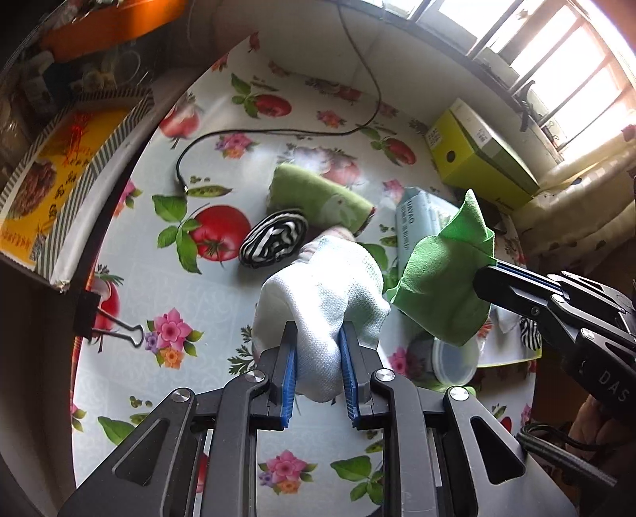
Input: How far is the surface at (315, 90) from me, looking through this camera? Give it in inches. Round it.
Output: 16 inches
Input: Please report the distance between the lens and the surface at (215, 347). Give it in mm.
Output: 206 millimeters
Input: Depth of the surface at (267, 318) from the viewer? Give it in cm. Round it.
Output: 12 centimeters
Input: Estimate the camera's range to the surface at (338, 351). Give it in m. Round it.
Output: 0.10 meters
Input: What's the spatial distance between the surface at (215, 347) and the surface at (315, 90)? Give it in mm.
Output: 479 millimeters
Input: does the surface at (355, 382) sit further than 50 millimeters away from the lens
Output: Yep
